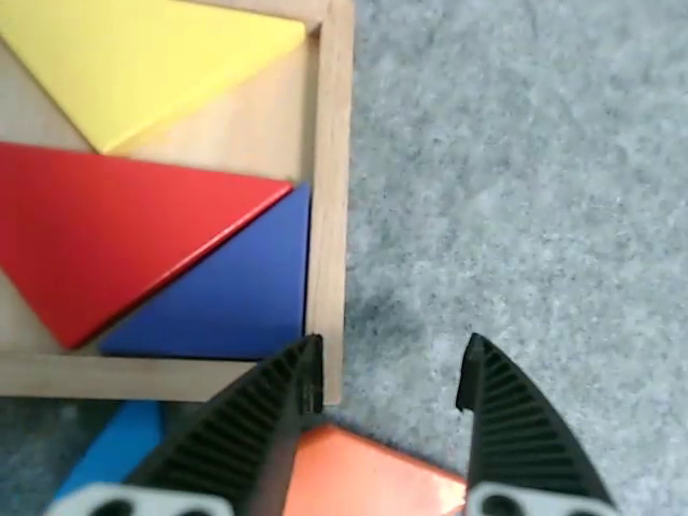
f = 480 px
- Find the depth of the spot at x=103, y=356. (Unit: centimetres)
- ~12.6 centimetres
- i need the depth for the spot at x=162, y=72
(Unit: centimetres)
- ~13.7 centimetres
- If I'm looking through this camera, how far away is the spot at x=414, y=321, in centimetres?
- ~14.7 centimetres
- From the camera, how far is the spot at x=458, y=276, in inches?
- ~6.0 inches
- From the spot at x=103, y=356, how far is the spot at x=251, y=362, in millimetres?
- ~38 millimetres
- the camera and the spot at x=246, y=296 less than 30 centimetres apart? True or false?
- true
